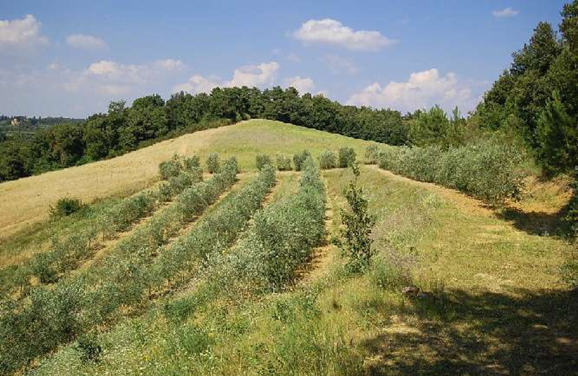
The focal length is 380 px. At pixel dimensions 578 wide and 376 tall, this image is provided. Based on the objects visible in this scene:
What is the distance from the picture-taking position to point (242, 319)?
1248 cm

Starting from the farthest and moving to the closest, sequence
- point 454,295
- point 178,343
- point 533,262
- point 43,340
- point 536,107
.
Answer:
point 536,107
point 43,340
point 533,262
point 454,295
point 178,343

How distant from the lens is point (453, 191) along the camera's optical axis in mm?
36219

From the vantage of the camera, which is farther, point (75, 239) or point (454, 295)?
point (75, 239)

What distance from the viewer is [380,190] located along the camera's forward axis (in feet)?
143

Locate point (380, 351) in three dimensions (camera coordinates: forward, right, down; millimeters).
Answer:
(9227, 2230, 3977)

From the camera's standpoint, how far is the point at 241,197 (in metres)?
42.9

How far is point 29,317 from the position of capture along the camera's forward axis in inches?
813

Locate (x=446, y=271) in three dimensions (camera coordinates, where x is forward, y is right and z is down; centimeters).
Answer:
(1528, 636, 337)

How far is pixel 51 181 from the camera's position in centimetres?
6888

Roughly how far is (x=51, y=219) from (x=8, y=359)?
114 feet

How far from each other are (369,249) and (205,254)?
1597 centimetres

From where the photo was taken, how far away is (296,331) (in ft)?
32.6

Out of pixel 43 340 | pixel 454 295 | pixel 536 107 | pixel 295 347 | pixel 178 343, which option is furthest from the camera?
pixel 536 107

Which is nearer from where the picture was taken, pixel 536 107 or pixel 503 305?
pixel 503 305

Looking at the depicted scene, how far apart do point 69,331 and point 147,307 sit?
13.9ft

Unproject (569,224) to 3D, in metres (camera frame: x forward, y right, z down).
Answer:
(21.16, 15.66, 2.02)

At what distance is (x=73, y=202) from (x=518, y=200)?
52.1 m

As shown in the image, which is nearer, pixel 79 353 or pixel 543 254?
pixel 79 353

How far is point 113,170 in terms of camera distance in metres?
74.5

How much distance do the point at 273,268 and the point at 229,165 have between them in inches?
1926

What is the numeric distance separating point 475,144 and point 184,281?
104ft

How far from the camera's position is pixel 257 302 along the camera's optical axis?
50.2 feet
